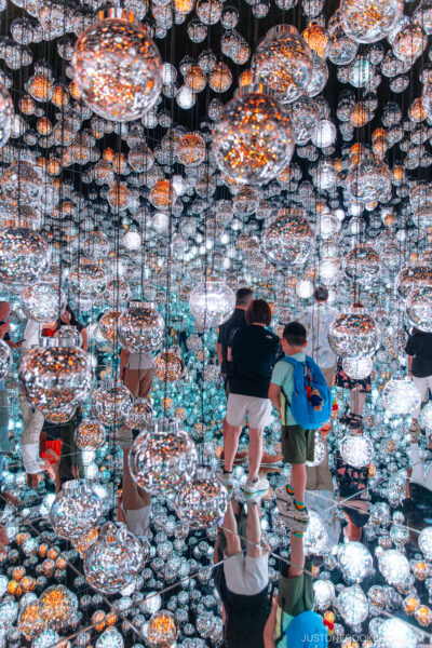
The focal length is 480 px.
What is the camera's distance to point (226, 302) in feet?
7.79

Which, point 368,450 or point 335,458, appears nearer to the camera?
point 368,450

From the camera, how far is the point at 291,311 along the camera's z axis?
6.46 metres

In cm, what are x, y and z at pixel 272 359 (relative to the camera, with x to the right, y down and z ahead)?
(43, 27, 366)

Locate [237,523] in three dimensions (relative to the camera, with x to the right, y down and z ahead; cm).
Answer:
(14, 131, 313)

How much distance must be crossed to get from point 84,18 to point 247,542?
133 inches

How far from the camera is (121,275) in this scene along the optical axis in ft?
16.0

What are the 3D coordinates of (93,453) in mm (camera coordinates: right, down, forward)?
(-1241, 1306, 4840)

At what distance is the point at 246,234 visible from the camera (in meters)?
6.03

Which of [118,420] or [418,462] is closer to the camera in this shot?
[118,420]

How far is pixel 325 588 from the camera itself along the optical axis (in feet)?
7.81

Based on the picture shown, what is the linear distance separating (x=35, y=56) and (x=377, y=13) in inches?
186

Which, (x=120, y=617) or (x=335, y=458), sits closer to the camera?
(x=120, y=617)

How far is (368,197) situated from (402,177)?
3.21 meters

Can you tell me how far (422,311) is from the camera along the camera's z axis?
219 centimetres

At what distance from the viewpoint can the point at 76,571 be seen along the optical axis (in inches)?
100

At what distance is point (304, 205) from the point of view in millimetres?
7250

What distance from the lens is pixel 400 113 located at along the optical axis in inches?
190

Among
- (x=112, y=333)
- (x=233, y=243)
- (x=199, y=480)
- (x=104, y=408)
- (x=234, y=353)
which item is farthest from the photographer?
(x=233, y=243)

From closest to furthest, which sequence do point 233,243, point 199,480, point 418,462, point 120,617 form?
point 199,480 < point 120,617 < point 418,462 < point 233,243

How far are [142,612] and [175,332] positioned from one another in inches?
316

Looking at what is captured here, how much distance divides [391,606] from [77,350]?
1.93m

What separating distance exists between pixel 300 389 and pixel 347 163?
311 cm
